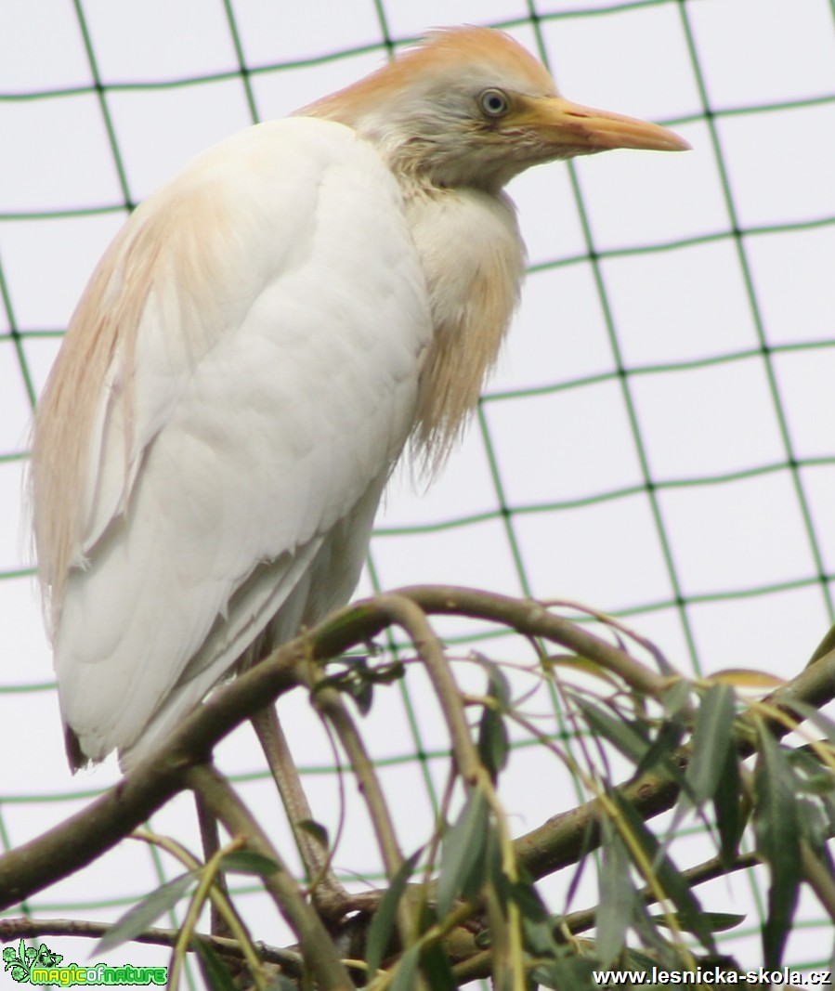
[request] Need depth of the cattle egret at x=280, y=370 from the camera. (Unit: mm) No need to be exact.
[reply] 1182 millimeters
[request] depth from camera for the spot at x=125, y=594
(Unit: mm) No need to be exact.
[reply] 1149 millimeters
[request] Depth to the spot at x=466, y=202, please. (Unit: mm) No need to be exact.
[reply] 1323 millimeters
[request] What depth does the camera see the spot at x=77, y=671 at (mm)? No need to be exact.
[reply] 1129 millimeters
[request] what is distance of the spot at x=200, y=263 to the camera
(Unit: mm) No need to be exact.
[reply] 1209 millimeters
[request] What's the straight distance from the spot at x=200, y=263 over to the cattle egret at x=280, y=370 (mm)? No need to be exact.
[reply] 74 millimeters
